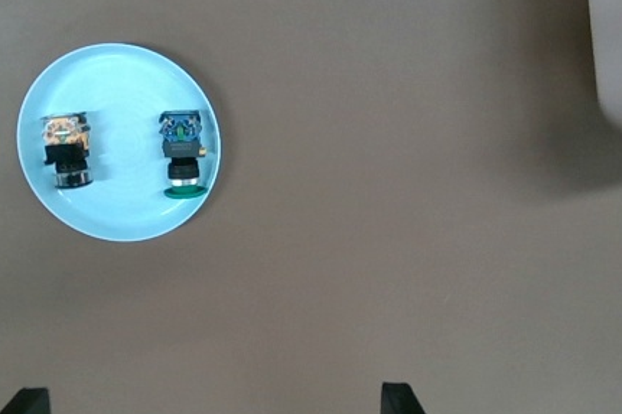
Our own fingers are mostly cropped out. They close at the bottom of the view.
To line the hand up with the blue-green switch seen at <181, 147>, how far left or right, and how far up or down?
=> Approximately 5.5 cm to the left and 6.6 cm up.
Relative to the TCP, is the orange switch seen at <65, 147> off to the right? True or false?
=> False
How long is a straight line from the fingertips to the plate seen at <123, 91>?
=> 39.2 cm.
